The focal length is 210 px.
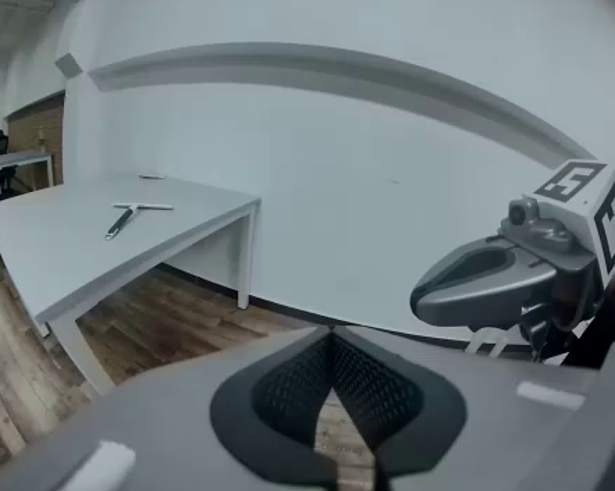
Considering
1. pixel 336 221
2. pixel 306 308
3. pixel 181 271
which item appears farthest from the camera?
pixel 181 271

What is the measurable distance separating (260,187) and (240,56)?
0.750m

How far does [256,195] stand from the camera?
1140mm

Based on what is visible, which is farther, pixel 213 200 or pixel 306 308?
pixel 306 308

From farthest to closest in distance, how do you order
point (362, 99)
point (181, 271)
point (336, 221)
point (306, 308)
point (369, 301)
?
point (181, 271), point (306, 308), point (369, 301), point (336, 221), point (362, 99)

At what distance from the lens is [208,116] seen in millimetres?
1047

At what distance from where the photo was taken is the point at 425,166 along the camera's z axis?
34.42 inches

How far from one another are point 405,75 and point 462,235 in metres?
0.866

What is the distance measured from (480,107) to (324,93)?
77.9 centimetres

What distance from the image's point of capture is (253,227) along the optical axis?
1197 mm

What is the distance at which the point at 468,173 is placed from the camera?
2.706 ft

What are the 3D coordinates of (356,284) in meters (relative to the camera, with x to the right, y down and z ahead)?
(0.286, 0.233, 1.206)

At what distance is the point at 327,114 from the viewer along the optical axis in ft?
2.953

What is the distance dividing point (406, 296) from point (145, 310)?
1.648m

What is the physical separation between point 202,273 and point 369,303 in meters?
1.189

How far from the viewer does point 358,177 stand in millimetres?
978

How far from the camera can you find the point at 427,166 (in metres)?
0.871

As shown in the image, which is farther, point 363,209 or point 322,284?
point 322,284

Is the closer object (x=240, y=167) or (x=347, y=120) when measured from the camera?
(x=347, y=120)

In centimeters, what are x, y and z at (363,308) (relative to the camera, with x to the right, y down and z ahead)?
(34.4, 39.6, 125.9)

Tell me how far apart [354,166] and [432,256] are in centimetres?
64.8

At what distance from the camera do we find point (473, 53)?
0.492m

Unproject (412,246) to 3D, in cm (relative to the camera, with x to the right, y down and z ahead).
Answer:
(56.0, 1.4, 104.0)
